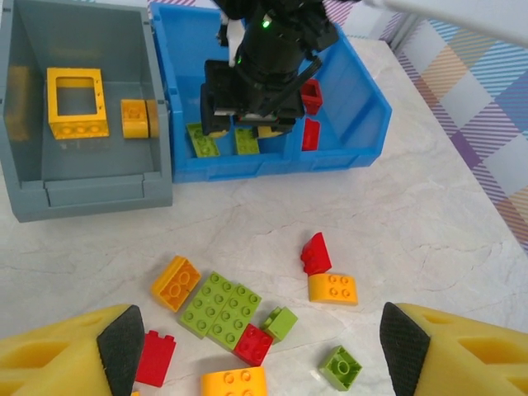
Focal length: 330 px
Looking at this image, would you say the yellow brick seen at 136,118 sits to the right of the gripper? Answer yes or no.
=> No.
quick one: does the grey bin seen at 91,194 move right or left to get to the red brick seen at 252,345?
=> Right.
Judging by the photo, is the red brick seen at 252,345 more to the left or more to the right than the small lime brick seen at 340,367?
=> Left.
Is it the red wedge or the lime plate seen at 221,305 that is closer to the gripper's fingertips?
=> The lime plate.
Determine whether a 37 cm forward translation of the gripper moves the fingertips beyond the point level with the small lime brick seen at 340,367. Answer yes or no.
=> Yes.
